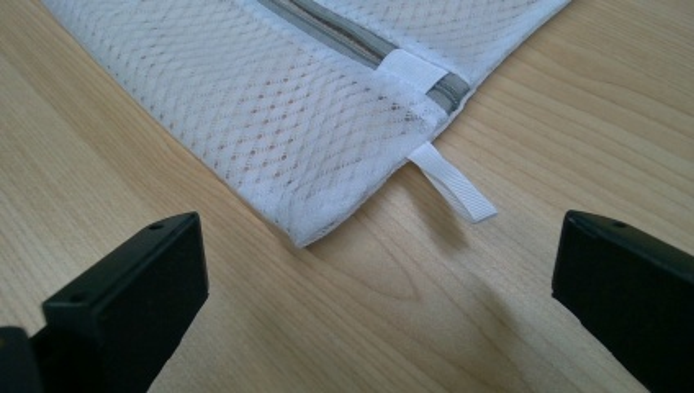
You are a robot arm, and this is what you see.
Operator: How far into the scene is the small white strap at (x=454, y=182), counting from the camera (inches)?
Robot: 4.9 inches
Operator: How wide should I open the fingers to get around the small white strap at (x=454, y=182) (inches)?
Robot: 0.4 inches
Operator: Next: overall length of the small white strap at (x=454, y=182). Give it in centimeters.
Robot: 3.4 centimeters
